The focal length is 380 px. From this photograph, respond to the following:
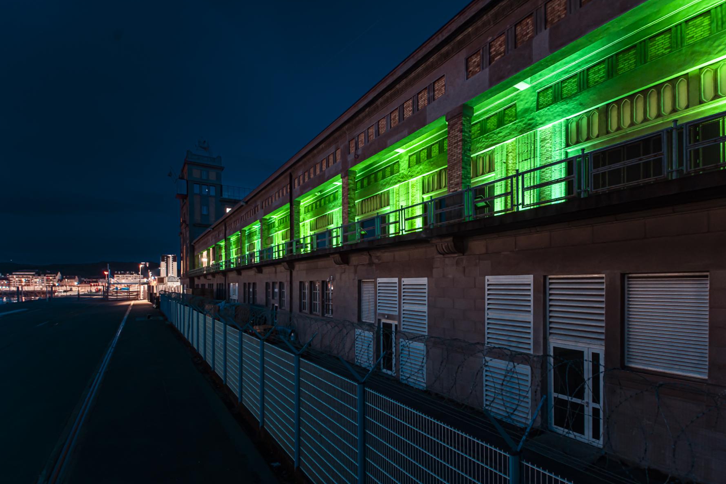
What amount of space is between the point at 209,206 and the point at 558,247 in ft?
240

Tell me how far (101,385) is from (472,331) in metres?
12.7

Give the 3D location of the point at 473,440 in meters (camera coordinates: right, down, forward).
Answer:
(1.06, 1.89, 3.62)

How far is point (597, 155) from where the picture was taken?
1091 centimetres

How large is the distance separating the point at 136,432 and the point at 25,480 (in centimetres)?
225

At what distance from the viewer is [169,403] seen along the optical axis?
1129 cm

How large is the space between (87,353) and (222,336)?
1273 cm

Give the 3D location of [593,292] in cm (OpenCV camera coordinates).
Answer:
(510, 111, 836)

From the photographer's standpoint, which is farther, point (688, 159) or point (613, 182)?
point (613, 182)

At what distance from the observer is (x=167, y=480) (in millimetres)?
7027

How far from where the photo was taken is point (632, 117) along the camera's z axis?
32.6ft

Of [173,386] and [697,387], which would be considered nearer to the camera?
[697,387]

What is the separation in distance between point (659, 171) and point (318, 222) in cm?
2254

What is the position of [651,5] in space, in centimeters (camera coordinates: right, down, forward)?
(659, -541, 860)

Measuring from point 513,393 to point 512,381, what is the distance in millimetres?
306

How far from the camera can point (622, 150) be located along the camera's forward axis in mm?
10182

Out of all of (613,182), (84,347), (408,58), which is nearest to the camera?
(613,182)

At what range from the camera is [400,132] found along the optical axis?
16.8 m

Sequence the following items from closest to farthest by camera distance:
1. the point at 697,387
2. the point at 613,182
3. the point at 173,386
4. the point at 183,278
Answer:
the point at 697,387
the point at 613,182
the point at 173,386
the point at 183,278

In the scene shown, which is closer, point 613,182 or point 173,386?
point 613,182

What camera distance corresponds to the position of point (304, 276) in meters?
23.7

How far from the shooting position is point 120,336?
26.3 m

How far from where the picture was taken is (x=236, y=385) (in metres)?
11.1
